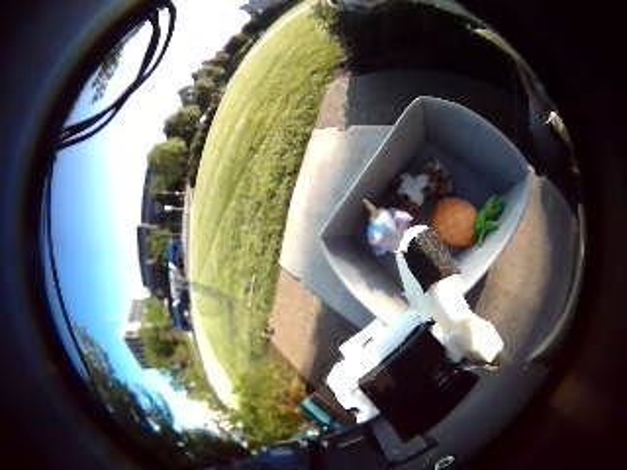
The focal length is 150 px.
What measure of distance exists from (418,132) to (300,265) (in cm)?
53.8

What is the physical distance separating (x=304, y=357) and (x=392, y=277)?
159.4 centimetres

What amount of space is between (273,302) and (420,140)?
185.5cm

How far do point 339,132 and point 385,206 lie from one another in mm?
313

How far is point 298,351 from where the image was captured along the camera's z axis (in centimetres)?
135.2

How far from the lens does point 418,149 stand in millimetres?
272

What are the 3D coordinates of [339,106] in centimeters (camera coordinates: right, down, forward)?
(22.6, -105.8, 100.9)

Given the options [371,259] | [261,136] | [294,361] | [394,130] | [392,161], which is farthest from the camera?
[261,136]

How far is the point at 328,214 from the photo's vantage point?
474 mm

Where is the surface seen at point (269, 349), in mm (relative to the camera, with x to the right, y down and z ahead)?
(-624, 1684, 1729)

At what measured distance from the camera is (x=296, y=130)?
1360 mm

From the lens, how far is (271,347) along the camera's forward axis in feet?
5.576

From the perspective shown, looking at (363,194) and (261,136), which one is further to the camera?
(261,136)

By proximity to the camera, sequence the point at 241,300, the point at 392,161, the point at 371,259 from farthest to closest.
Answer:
the point at 241,300
the point at 371,259
the point at 392,161

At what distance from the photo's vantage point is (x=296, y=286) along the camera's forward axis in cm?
135.6

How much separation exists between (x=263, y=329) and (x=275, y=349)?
0.315 metres

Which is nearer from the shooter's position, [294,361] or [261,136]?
[294,361]

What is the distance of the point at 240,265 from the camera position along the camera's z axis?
218.4 cm

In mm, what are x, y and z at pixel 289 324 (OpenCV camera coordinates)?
(-260, 998, 1444)

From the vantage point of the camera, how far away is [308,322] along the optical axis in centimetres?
125.7

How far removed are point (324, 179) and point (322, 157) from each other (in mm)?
85

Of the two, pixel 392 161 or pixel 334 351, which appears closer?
pixel 392 161

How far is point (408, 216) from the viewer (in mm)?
224
